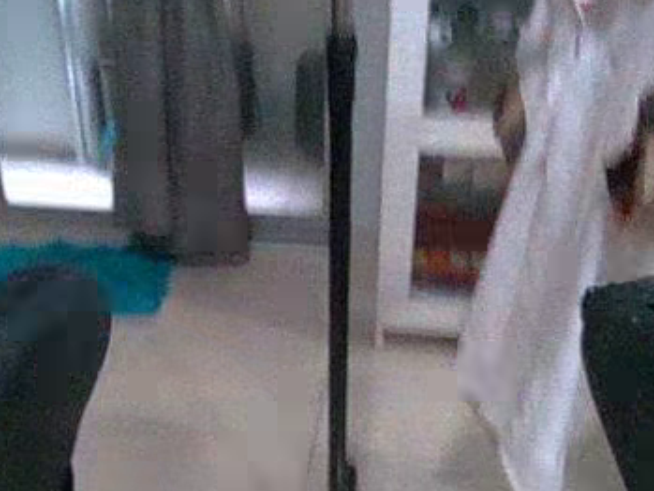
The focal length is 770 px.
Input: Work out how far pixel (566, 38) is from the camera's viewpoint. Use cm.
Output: 71.9 centimeters
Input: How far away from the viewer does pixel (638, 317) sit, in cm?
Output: 8.8 centimeters
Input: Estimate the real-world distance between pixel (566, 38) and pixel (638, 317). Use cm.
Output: 68.8 centimeters
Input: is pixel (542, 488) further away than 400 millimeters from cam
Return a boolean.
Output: true
